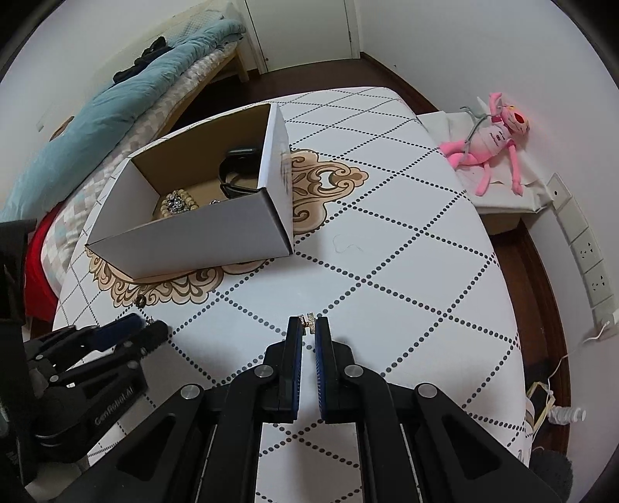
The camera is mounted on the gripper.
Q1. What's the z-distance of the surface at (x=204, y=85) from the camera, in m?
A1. About 0.874 metres from the camera.

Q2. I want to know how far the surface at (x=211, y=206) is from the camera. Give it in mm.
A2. It's roughly 123 millimetres from the lens.

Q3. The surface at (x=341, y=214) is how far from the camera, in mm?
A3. Around 187 millimetres.

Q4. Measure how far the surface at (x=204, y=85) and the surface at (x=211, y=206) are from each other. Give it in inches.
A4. Approximately 48.8 inches.

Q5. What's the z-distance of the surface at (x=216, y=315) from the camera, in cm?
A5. The depth is 16.6 centimetres.

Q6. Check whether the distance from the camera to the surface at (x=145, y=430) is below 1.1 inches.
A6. No

